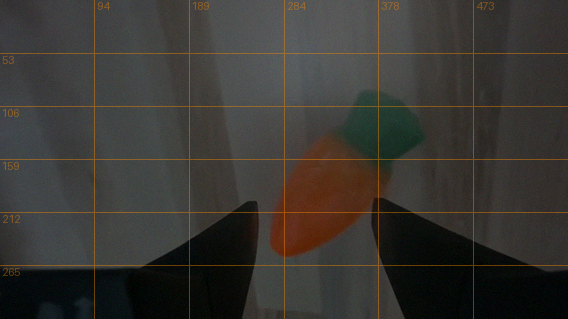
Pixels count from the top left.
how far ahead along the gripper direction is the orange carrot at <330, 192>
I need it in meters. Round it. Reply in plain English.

Counting only the direction the gripper points, the orange carrot at <330, 192> is ahead of the jaw tips by 0.01 m.

